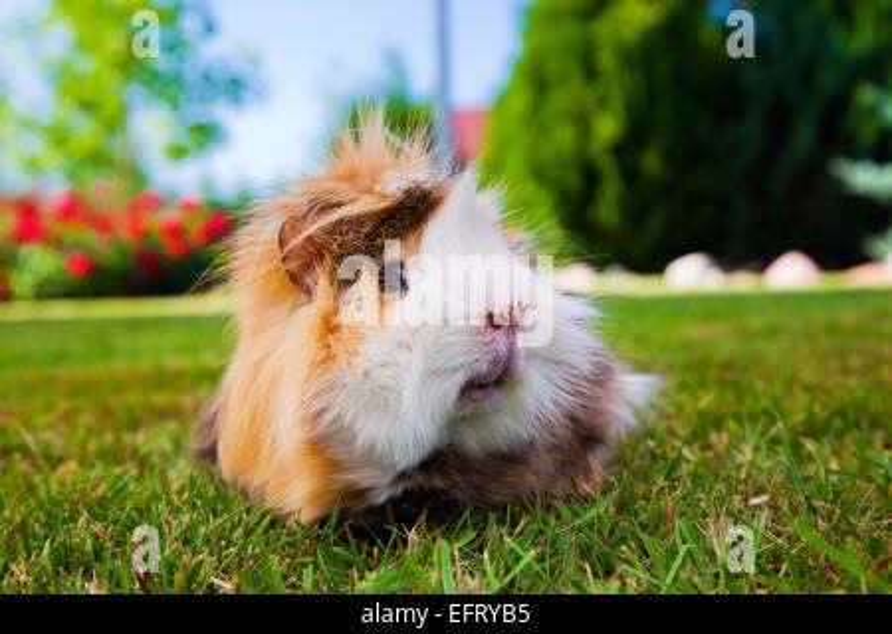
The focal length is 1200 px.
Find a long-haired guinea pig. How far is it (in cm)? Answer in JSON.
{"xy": [405, 347], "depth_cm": 45.0}
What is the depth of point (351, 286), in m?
0.478
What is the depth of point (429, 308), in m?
0.448
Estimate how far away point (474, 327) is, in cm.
45.0
